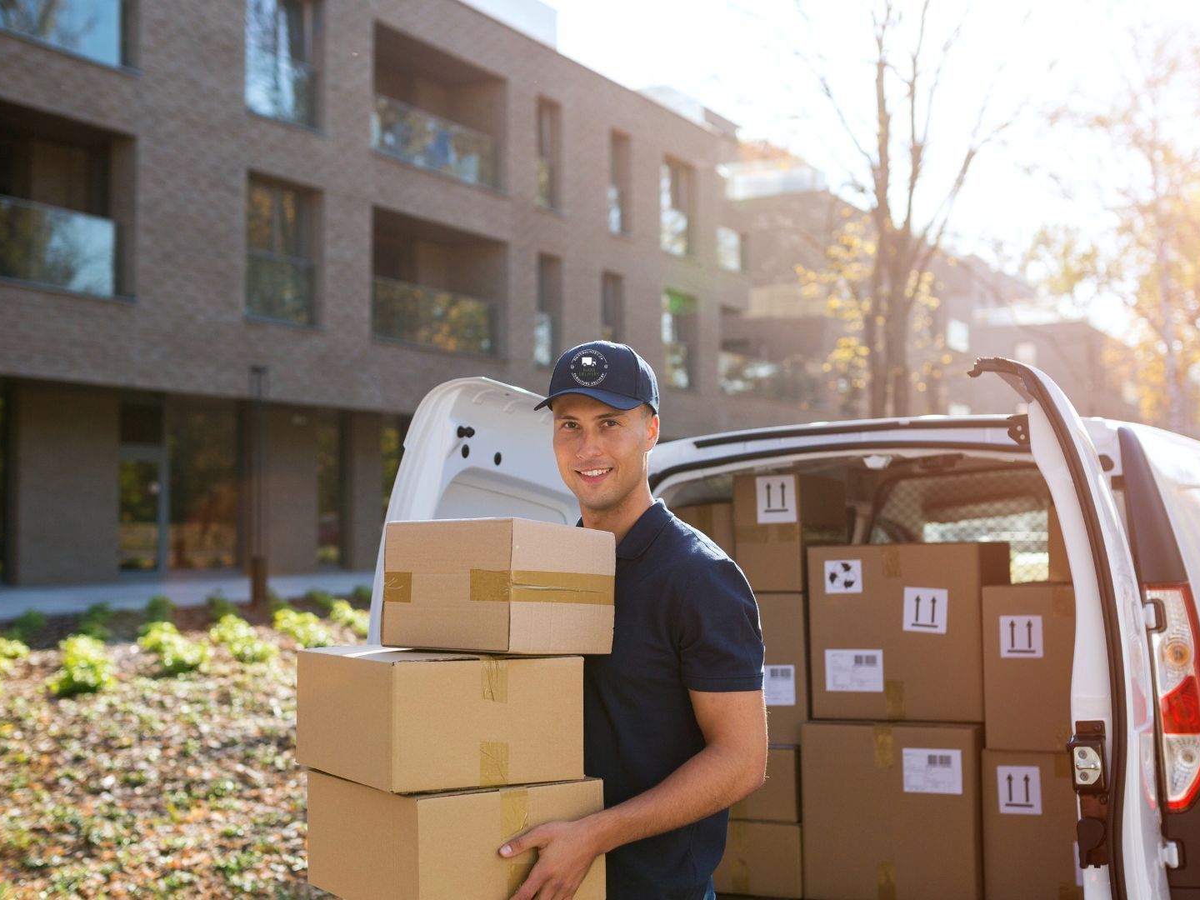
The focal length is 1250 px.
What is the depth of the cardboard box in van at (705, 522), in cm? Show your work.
Edges: (670, 507), (733, 555)
Physical size ≈ 31.0 cm
Size in the image = √((733 - 670)² + (555 - 507)²) = 79 px
Depth = focal length · physical size / size in the image = 1250 · 31.0 / 79 = 490.5 cm
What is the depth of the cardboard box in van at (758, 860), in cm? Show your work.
Edges: (715, 873), (802, 872)
Physical size ≈ 30.7 cm
Size in the image = √((802 - 715)² + (873 - 872)²) = 87 px
Depth = focal length · physical size / size in the image = 1250 · 30.7 / 87 = 441.1 cm
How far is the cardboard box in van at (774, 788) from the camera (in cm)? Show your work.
Edges: (770, 746), (770, 822)
Physical size ≈ 26.8 cm
Size in the image = 822 - 746 = 76 px
Depth = focal length · physical size / size in the image = 1250 · 26.8 / 76 = 440.8 cm
